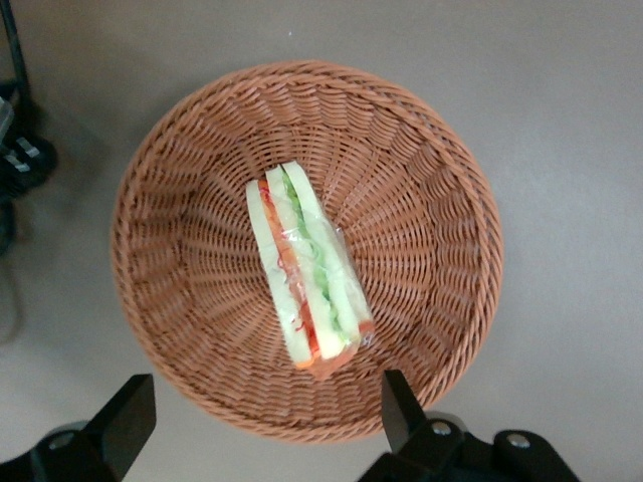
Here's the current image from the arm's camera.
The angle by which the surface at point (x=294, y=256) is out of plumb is 45 degrees.
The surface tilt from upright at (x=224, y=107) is 25 degrees.
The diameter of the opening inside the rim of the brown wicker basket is 27.1 cm.
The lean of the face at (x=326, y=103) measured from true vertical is 30 degrees.
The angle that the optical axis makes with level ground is 77 degrees.
